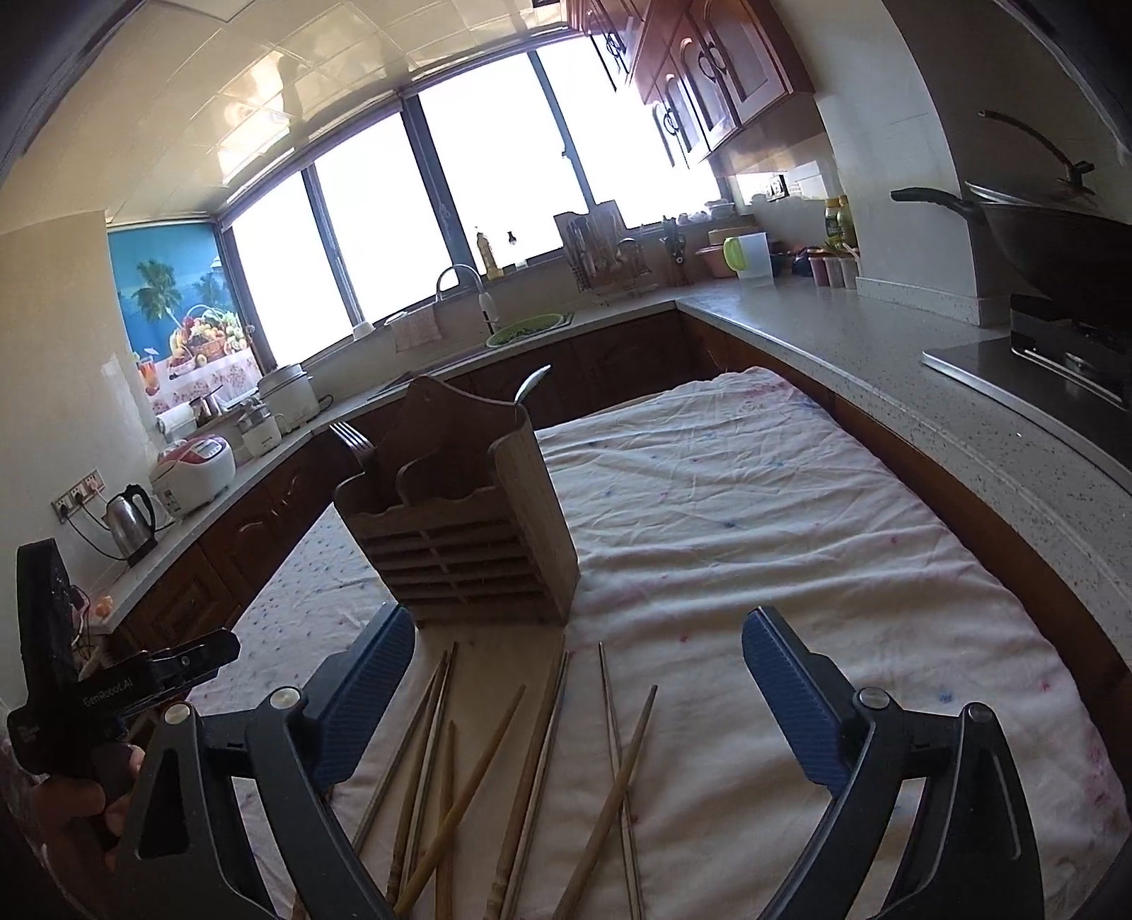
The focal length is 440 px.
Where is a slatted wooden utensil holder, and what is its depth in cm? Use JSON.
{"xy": [461, 525], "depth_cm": 27.4}
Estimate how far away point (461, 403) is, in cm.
30.0
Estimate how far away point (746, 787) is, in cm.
15.6
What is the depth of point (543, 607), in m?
0.299
